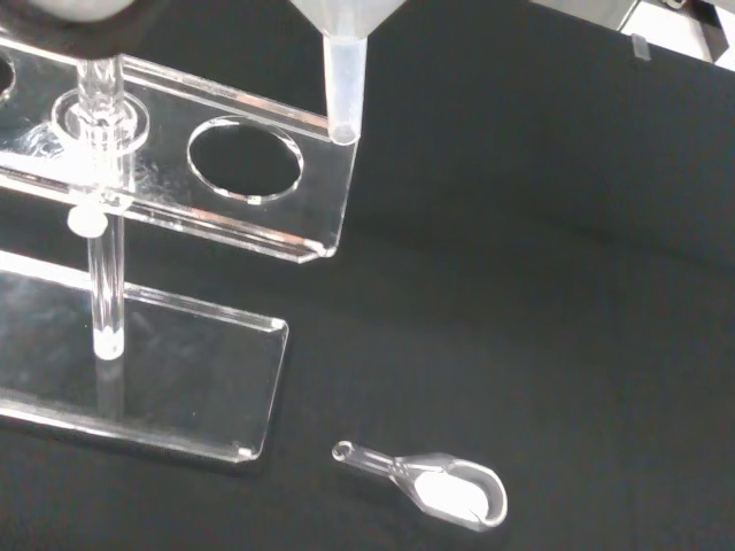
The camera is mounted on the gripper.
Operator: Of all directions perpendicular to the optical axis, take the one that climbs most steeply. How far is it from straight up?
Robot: About 50 degrees
